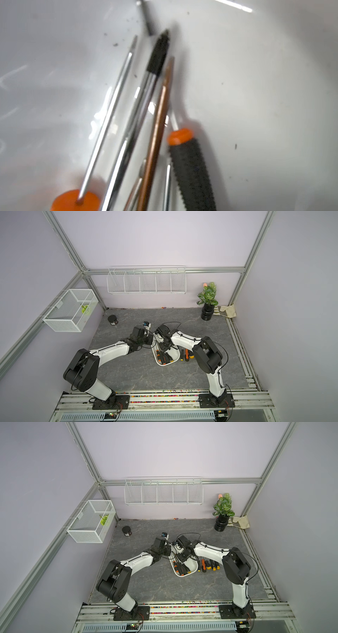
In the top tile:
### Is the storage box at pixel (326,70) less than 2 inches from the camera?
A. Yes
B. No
B

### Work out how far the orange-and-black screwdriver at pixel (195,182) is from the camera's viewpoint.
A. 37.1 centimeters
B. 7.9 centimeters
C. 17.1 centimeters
B

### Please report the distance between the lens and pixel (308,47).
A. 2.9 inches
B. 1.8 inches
A

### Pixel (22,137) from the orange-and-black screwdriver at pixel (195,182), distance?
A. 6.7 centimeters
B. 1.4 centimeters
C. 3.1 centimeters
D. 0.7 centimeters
A

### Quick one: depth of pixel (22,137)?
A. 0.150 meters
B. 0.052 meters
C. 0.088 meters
C

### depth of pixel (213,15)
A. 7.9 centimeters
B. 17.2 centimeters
A

